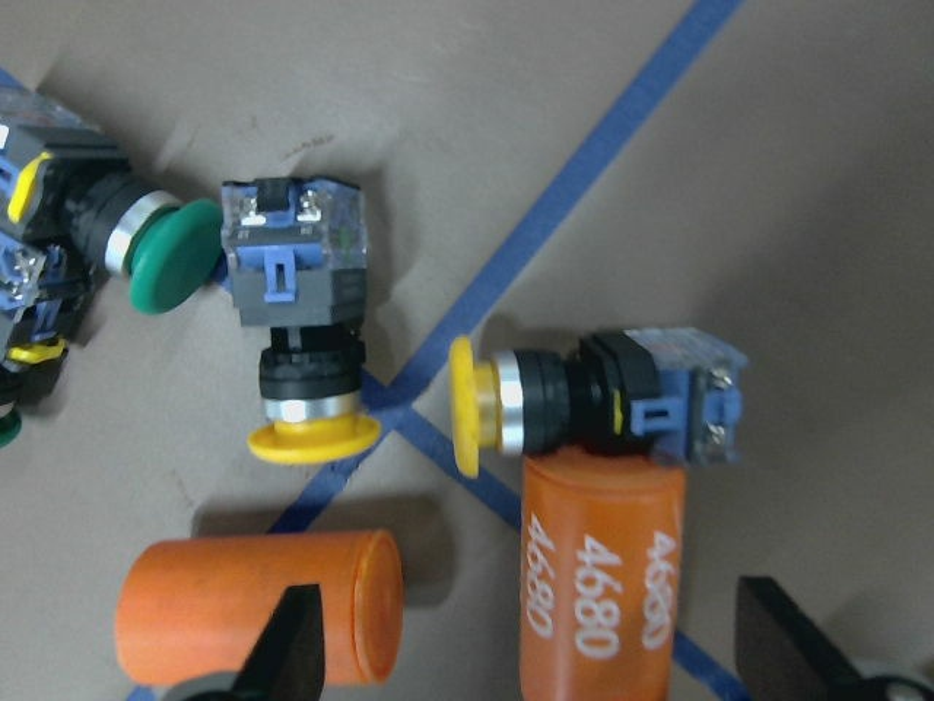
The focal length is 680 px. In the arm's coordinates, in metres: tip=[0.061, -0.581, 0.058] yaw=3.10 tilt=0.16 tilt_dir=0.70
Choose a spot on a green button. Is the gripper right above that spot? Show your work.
Green button: at (177, 254)
Spot straight below the gripper: (528, 539)
Gap right in the picture ≈ -0.098 m
Gap up in the picture ≈ 0.078 m
Picture right, in the arm's axes = (cos(yaw), sin(yaw)) = (cos(3.10), sin(3.10)) = (-0.999, 0.042)
Picture up, in the arm's axes = (-sin(yaw), cos(yaw)) = (-0.042, -0.999)
Move = gap right · picture right + gap up · picture up = -0.098 · (-0.999, 0.042) + 0.078 · (-0.042, -0.999) = (0.095, -0.082) m
New position = tip + move = (0.061, -0.581) + (0.095, -0.082) = (0.156, -0.663) m
Length of the move = √(0.095² + (-0.082)²) = 0.125 m
Lined up (within 0.02 m)? 0.125 ≥ 0.02, so no
